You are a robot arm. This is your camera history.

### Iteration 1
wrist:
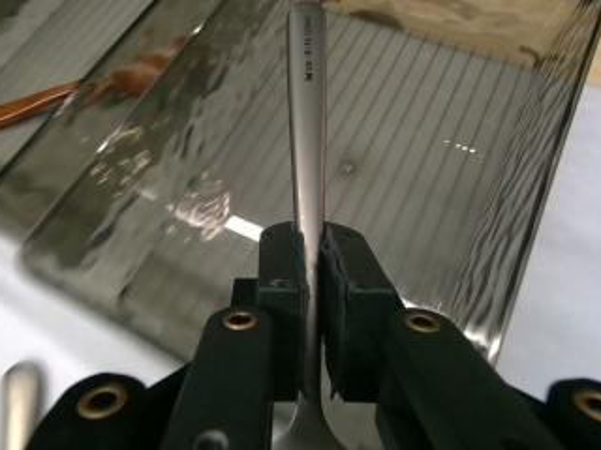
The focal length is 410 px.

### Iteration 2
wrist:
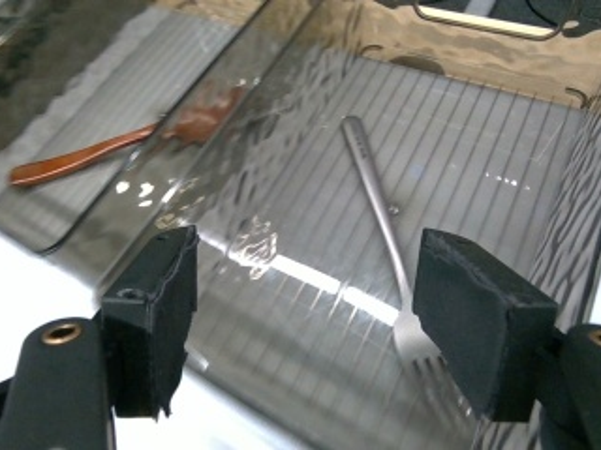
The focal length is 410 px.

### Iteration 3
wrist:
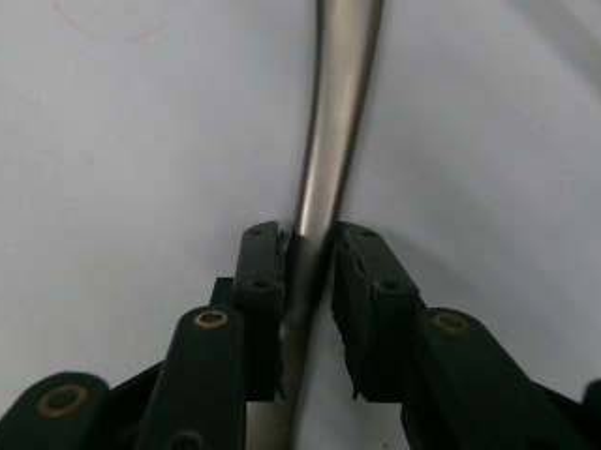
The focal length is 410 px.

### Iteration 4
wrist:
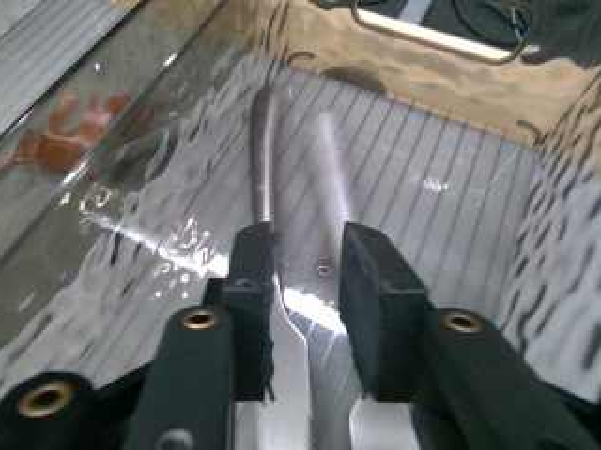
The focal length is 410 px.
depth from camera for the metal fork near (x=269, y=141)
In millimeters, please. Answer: about 218mm
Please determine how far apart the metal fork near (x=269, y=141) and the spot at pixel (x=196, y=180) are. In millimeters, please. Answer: about 46mm
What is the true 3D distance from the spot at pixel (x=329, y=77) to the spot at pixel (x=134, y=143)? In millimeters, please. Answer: about 142mm
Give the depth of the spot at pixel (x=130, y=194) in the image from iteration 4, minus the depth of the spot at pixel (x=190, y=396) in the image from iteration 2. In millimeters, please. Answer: -50mm
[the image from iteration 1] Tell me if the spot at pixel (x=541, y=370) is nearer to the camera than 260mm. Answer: yes
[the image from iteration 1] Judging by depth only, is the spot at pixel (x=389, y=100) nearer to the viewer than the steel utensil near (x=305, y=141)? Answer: no
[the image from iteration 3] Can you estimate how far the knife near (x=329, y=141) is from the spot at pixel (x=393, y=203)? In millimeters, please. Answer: about 23mm
